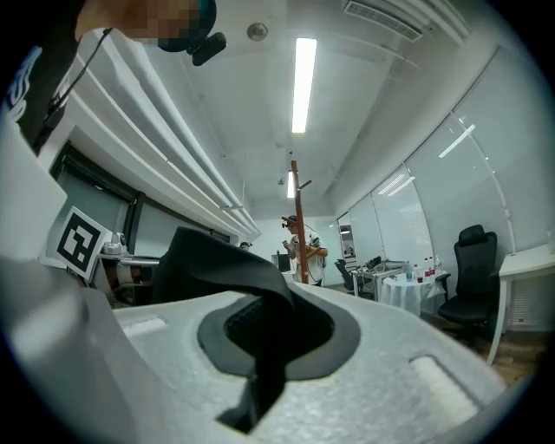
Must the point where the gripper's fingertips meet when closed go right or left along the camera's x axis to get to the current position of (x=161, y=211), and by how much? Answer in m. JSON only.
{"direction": "left", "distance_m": 1.720}

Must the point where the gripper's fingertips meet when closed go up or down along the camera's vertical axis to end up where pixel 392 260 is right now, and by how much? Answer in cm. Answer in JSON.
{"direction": "down", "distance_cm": 76.4}

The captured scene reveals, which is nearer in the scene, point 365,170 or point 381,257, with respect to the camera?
point 381,257

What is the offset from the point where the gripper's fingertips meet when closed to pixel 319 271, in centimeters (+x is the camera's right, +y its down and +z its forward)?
(56.1, 67.6, 161.5)

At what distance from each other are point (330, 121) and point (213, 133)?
2284mm

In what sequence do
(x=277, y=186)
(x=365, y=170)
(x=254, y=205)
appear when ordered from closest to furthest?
1. (x=365, y=170)
2. (x=277, y=186)
3. (x=254, y=205)

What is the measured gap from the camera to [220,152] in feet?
8.076

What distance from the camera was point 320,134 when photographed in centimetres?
245.9

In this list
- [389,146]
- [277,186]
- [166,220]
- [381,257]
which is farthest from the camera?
[277,186]

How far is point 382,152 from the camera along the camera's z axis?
2119 millimetres

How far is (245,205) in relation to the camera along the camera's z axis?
438.0cm

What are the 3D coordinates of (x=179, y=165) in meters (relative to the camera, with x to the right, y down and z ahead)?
(-1.037, -0.568, 1.107)

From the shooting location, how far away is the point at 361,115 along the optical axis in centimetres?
190.1

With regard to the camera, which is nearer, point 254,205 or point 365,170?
point 365,170

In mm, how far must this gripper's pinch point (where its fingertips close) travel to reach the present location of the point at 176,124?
1292

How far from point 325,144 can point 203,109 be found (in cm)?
258.4

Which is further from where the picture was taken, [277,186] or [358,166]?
[277,186]

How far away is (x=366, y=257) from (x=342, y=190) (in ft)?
7.429

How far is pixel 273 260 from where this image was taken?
3.705m

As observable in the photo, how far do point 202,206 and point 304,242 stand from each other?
6.545 feet

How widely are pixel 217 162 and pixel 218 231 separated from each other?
62.19 inches

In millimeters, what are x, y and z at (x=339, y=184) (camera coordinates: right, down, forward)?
(2075, -1244, 4258)

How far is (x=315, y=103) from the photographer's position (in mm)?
1791

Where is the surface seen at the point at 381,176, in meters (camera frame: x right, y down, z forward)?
(2.154, -0.918, 2.285)

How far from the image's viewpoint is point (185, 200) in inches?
63.53

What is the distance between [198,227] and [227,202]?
964 mm

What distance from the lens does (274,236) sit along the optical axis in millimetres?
4747
